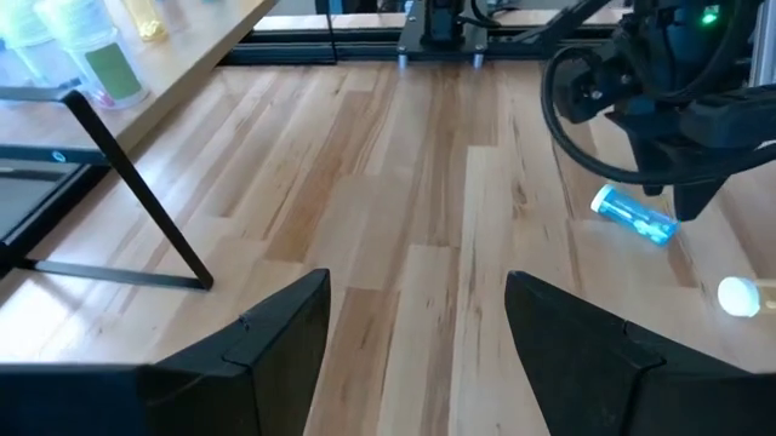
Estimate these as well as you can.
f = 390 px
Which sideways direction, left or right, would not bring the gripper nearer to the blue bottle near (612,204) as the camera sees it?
left
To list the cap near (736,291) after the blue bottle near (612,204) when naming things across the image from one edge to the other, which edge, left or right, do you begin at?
left
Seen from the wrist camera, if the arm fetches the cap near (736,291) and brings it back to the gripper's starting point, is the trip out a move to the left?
no
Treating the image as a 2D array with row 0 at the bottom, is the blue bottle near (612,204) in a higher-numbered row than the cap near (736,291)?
yes
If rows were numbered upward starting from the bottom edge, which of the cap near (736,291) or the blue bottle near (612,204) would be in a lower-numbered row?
the cap
